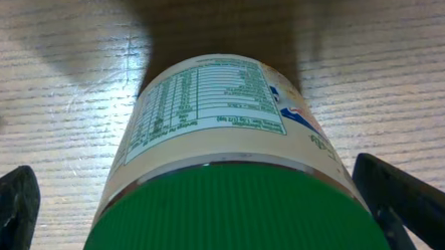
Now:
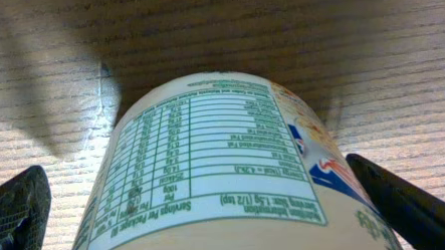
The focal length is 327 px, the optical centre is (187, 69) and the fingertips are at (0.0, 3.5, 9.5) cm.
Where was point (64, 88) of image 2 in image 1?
[98, 63]
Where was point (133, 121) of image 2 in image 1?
[154, 88]
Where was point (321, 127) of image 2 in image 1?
[296, 94]
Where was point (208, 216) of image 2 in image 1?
[208, 126]
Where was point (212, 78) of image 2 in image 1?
[215, 57]
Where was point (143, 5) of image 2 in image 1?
out of view
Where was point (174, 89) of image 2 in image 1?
[186, 65]
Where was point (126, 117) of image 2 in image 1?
[148, 87]
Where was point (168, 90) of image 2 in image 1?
[181, 65]
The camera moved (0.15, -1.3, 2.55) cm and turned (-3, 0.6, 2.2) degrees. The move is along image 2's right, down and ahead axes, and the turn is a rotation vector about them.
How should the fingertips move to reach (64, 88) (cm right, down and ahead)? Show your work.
In image 1: (98, 63)
Lens distortion: small
With the camera's turn undone = (98, 63) rotated by (3, -0.6, -2.2) degrees = (94, 49)
Shift in y = 49 - 88 = -39 px
Pixels from centre = 49 - 69 = -20 px
Depth = (focal length * move down - pixels from centre * move ahead) / shift = (327 * (-1.3) - (-20) * 2.55) / (-39) = (-425.1 - (-51)) / (-39) = -374.1 / (-39) = 9.6 cm
Right of the camera = (x - centre x) * depth / focal length = (64 - 187) * 9.6 / 327 = -3.6 cm
Down from the camera = (y - centre y) * depth / focal length = (88 - 69) * 9.6 / 327 = 0.6 cm
Offset = (right, down, depth) - fingertips = (-3.6, 0.6, 9.6) - (0.0, 3.5, 9.5) = (-3.6, -2.9, 0.1) cm
Would the fingertips close on that exact spot? no
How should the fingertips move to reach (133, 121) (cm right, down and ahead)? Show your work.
In image 1: (154, 88)
Lens distortion: small
With the camera's turn undone = (154, 88) rotated by (3, -0.6, -2.2) degrees = (151, 72)
Shift in y = 72 - 121 = -49 px
Pixels from centre = 72 - 69 = 3 px
Depth = (focal length * move down - pixels from centre * move ahead) / shift = (327 * (-1.3) - 3 * 2.55) / (-49) = (-425.1 - 7.65) / (-49) = -432.75 / (-49) = 8.8 cm
Right of the camera = (x - centre x) * depth / focal length = (133 - 187) * 8.8 / 327 = -1.5 cm
Down from the camera = (y - centre y) * depth / focal length = (121 - 69) * 8.8 / 327 = 1.4 cm
Offset = (right, down, depth) - fingertips = (-1.5, 1.4, 8.8) - (0.0, 3.5, 9.5) = (-1.5, -2.1, -0.7) cm
Would the fingertips close on that exact spot? no
